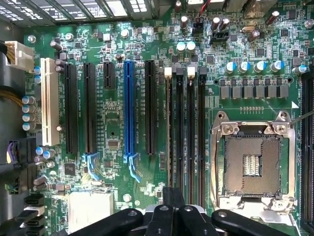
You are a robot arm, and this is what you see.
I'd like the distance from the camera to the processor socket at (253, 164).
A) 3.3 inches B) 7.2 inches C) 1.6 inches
B)
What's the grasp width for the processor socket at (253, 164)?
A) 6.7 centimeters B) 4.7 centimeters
B)
